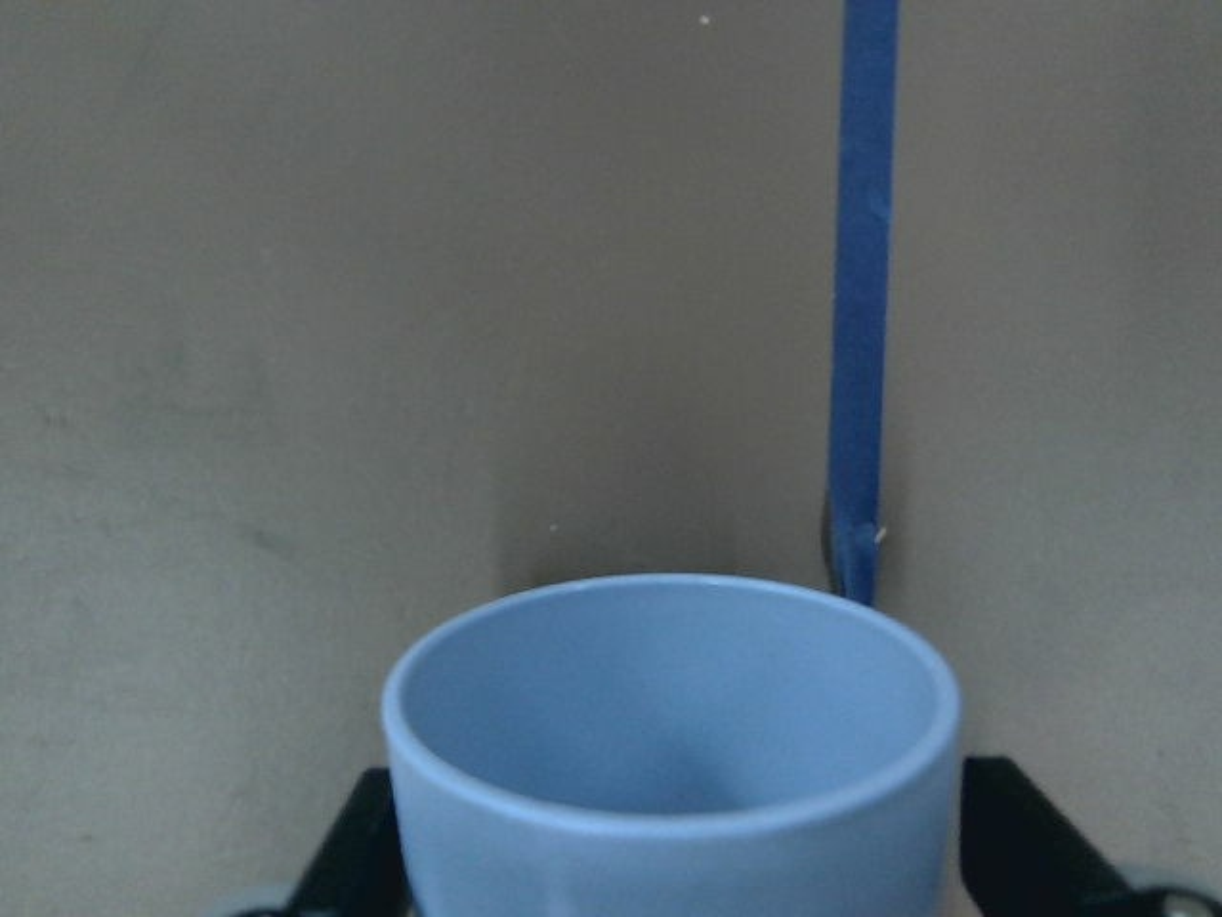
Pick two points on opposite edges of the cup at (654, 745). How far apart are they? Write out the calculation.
Real span ≈ 9.9 cm
Edge pixels: (388, 745), (955, 745)
Span in pixels = 955 - 388 = 567 px
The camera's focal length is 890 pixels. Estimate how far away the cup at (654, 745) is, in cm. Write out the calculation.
Depth = focal length * real span / span in pixels = 890 * 9.9 / 567 = 15.5 cm
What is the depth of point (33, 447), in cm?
15.7
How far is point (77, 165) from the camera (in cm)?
15.2
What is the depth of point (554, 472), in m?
0.161
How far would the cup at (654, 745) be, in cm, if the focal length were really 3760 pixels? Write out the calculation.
Depth = focal length * real span / span in pixels = 3760 * 9.9 / 567 = 65.7 cm
